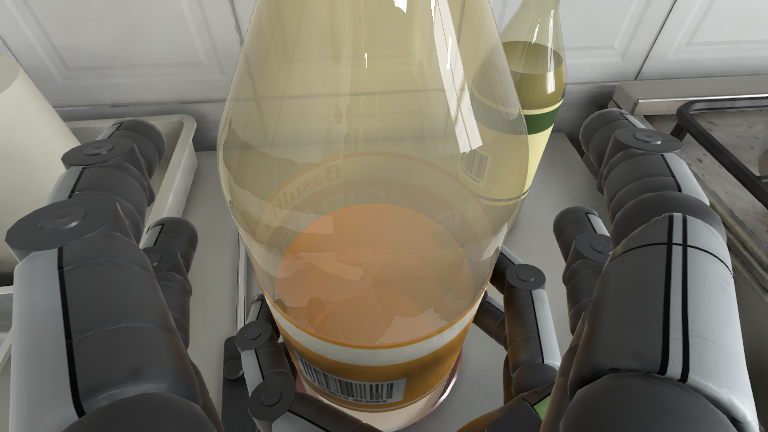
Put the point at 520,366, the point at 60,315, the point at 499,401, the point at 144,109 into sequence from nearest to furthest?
the point at 60,315
the point at 520,366
the point at 499,401
the point at 144,109

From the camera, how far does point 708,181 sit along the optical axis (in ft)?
1.266

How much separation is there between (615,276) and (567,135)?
573 millimetres

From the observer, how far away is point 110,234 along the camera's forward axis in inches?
2.78

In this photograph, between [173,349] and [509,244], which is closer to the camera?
[173,349]

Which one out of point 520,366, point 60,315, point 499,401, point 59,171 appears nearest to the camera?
point 60,315

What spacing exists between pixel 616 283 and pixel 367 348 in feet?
0.293

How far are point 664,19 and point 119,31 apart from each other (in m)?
0.613

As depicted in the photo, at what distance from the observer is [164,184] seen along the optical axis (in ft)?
1.292

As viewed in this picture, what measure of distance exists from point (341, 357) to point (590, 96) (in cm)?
52.8

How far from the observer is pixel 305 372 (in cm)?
18.2

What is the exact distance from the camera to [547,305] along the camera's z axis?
16.5cm

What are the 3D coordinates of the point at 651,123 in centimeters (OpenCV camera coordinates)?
(31.1, -10.8, 45.3)

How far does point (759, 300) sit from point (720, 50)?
0.349 meters

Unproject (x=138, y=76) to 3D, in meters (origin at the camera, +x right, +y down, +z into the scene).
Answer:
(-0.285, -0.162, 0.452)

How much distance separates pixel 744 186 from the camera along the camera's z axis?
13.57 inches

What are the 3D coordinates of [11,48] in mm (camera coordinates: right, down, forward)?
(-398, -179, 417)

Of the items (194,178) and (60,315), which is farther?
(194,178)

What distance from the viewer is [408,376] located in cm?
16.0

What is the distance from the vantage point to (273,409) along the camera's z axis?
13.9cm

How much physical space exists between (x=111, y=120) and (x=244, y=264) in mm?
265

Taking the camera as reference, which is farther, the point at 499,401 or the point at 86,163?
the point at 499,401

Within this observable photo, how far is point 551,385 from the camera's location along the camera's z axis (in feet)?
0.427
